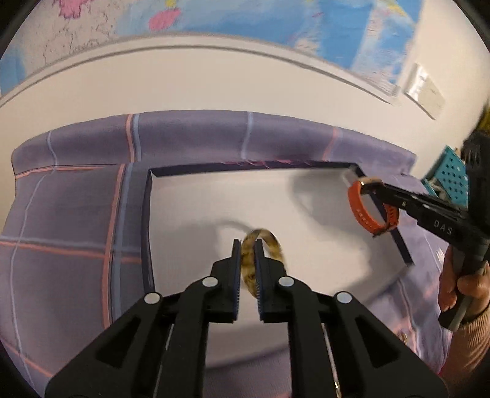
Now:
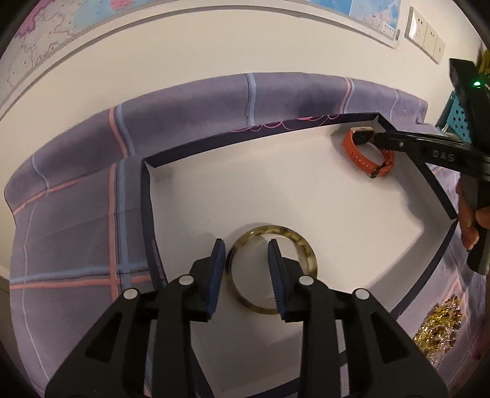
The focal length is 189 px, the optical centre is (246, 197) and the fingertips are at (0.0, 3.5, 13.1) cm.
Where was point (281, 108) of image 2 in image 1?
[270, 146]
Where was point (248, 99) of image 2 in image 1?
[244, 134]
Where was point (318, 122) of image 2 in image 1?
[295, 165]
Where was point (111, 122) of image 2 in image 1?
[127, 127]
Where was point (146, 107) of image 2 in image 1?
[158, 122]
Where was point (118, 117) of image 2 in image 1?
[134, 125]
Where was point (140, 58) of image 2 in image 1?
[162, 78]
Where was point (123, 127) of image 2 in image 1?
[136, 135]
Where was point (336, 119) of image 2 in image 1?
[311, 164]
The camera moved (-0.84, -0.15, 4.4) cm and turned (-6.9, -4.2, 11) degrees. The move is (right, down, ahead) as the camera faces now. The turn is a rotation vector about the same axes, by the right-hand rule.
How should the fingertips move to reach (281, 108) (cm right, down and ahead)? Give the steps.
Same point in image 1: (270, 146)
Lens distortion: small
With the camera's turn undone = (270, 146) rotated by (6.9, 4.2, -11) degrees = (272, 115)
Shift in x = 272 − 281 = -9 px, too small to triangulate
Depth ≈ 23.4 cm
Right of the camera ≈ 4.8 cm
Down from the camera ≈ -12.2 cm
From the fingertips = (right, down, depth) − fingertips = (4.8, -12.2, 23.4) − (0.0, 3.5, 13.1) = (4.8, -15.7, 10.3) cm
Is that point where the fingertips would close? no
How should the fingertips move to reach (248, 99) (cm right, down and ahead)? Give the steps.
Same point in image 1: (244, 134)
Lens distortion: too large to triangulate
Depth ≈ 21.2 cm
Right of the camera ≈ 0.3 cm
Down from the camera ≈ -12.3 cm
From the fingertips = (right, down, depth) − fingertips = (0.3, -12.3, 21.2) − (0.0, 3.5, 13.1) = (0.3, -15.8, 8.1) cm
Is that point where the fingertips would close? no
